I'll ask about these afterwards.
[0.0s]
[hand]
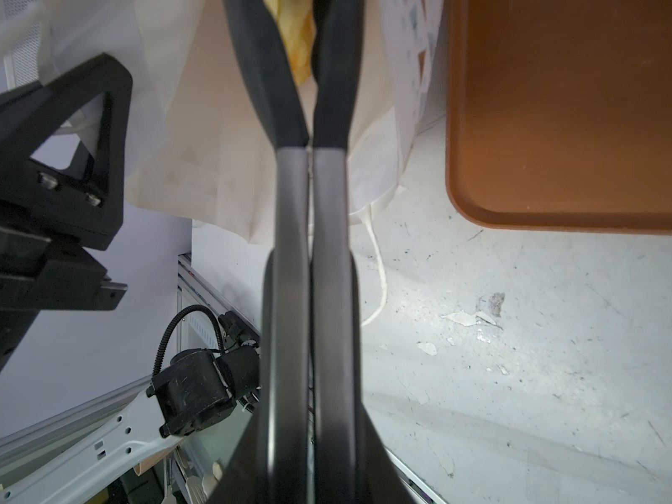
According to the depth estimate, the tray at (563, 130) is 18.9 centimetres from the camera.
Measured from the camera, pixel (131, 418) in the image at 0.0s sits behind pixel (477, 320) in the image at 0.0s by 6.8 centimetres.
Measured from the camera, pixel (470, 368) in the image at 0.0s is 25.0 centimetres away.
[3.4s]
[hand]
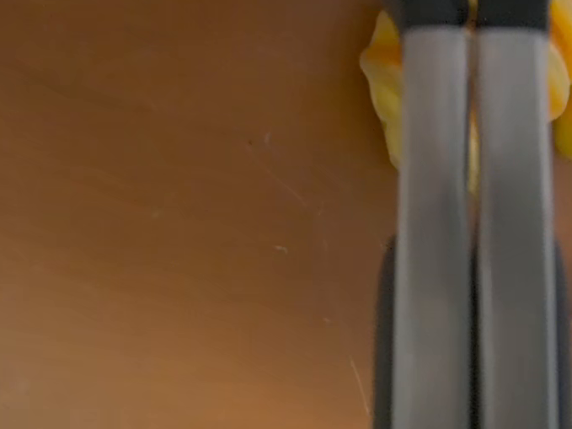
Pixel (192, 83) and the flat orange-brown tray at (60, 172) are 3.6 centimetres apart.
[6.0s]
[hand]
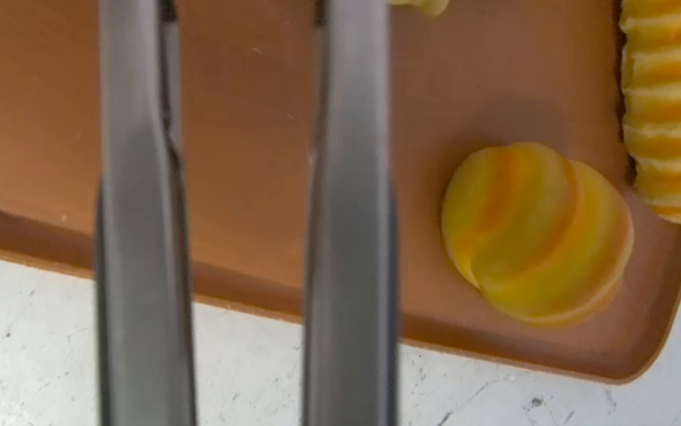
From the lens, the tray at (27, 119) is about 15.1 centimetres away.
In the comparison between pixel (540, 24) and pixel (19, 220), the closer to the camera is pixel (19, 220).
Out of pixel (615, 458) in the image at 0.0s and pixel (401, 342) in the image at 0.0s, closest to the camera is pixel (615, 458) in the image at 0.0s.
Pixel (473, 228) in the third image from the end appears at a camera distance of 23.2 centimetres.
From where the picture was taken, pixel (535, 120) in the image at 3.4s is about 6.0 centimetres away.
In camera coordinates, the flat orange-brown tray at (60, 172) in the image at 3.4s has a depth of 15.7 centimetres.
